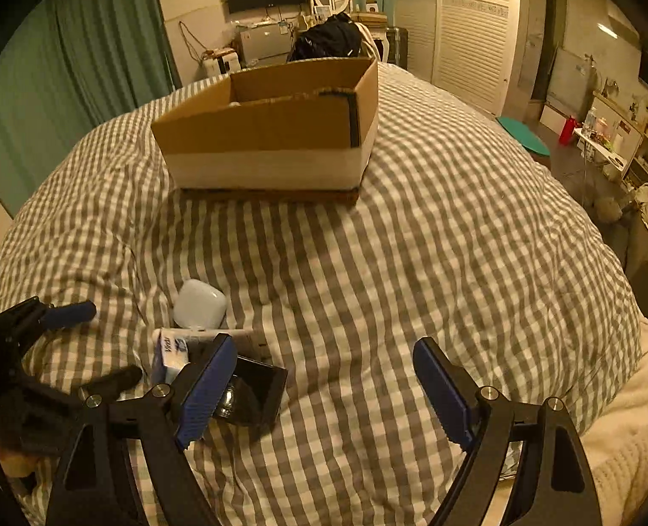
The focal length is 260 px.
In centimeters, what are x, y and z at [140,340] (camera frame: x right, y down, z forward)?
(-18.5, 7.7, 20.6)

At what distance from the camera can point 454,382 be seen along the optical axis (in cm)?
7.6

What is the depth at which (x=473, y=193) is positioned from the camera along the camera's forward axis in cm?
25.1

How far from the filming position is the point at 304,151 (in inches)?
7.94

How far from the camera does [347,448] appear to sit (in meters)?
0.17

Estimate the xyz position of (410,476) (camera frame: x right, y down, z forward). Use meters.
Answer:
(0.065, 0.162, 0.140)

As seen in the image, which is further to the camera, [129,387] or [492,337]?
[492,337]

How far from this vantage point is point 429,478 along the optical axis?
13.5 cm

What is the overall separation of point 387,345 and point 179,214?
0.870 ft

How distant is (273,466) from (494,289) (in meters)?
0.25

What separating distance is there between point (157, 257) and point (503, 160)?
1.474ft

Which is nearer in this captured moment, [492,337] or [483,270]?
[492,337]

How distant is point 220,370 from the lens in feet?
0.31

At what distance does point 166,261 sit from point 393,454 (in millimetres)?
279

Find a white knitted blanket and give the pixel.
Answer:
(622, 428)

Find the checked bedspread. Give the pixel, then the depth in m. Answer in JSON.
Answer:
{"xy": [411, 238], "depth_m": 0.235}

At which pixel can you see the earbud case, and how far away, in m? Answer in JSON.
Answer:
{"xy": [199, 309], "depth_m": 0.214}

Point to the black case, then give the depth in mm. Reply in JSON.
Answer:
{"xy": [259, 390], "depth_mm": 167}

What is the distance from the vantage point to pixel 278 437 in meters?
0.17

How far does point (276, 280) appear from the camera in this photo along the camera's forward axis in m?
0.23

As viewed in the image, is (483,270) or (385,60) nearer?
(483,270)

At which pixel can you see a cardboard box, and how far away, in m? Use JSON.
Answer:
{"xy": [275, 124], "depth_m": 0.183}
